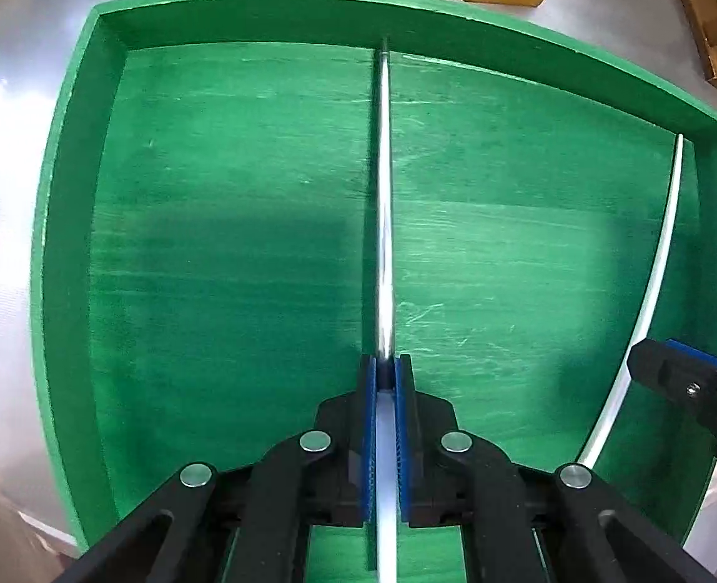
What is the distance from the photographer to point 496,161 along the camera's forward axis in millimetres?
141

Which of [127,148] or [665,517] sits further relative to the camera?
[665,517]

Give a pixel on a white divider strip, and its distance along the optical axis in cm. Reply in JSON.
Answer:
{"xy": [384, 193], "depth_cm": 13.2}

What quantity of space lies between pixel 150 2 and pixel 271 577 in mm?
169

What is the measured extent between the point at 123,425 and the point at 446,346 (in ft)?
0.453

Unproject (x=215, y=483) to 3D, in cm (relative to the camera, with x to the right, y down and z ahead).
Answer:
(-2.9, 3.9, 6.7)

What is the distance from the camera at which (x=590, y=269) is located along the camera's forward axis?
147 millimetres

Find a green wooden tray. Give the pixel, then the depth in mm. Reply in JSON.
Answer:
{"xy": [73, 217], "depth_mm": 116}

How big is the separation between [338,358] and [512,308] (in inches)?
2.78

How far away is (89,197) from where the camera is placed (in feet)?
0.408

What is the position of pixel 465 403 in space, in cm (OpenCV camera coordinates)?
(4.2, 4.5, 14.5)

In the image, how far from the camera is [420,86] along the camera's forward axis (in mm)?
136

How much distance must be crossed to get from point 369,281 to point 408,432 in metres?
0.066

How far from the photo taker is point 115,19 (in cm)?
10.0

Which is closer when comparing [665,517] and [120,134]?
[120,134]

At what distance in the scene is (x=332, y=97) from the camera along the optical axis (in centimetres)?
13.4

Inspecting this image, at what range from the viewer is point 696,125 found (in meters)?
0.133

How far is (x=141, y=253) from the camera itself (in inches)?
5.16
